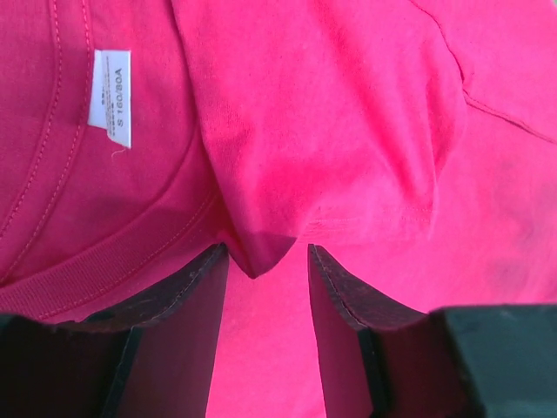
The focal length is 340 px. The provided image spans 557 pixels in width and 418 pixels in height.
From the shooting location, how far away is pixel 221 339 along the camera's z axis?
0.177m

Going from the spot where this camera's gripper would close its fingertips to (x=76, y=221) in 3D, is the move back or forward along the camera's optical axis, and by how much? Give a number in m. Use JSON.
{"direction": "back", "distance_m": 0.026}

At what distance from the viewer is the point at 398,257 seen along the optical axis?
0.246 m

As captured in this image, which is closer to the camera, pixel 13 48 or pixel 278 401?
pixel 13 48

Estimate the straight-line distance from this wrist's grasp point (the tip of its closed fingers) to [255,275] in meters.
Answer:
0.017

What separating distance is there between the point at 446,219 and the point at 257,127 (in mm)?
191

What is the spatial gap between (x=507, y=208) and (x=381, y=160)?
0.207 meters

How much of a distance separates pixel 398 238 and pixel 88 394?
200mm

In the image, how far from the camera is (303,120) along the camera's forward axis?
163 millimetres

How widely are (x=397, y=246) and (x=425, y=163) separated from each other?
6.4 centimetres

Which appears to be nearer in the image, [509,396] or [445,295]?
[509,396]

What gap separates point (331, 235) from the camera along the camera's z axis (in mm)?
192

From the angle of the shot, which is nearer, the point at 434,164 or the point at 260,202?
the point at 260,202

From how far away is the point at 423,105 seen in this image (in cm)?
20.0

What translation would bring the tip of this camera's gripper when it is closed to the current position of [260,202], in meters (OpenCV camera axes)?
(-0.003, -0.021, 0.001)

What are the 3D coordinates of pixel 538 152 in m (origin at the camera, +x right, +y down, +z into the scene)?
(0.251, -0.060, 0.328)

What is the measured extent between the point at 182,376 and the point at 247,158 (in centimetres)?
9.0

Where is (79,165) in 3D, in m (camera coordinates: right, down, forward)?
(-0.071, -0.017, 0.120)

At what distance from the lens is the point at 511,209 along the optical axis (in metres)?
0.329

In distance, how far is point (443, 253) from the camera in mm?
281

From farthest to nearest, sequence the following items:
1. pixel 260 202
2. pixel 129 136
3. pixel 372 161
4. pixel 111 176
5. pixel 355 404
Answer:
pixel 372 161 > pixel 260 202 > pixel 111 176 > pixel 129 136 > pixel 355 404

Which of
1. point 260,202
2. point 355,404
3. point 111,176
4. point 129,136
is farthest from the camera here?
point 260,202

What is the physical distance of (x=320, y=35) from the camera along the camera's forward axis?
0.155 meters

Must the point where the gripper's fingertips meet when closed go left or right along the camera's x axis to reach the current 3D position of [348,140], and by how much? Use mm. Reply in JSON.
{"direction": "right", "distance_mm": 42}

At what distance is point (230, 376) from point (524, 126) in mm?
310

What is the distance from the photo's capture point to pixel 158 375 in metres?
0.066

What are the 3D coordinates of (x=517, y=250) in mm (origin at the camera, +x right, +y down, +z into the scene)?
(257, 39, 366)
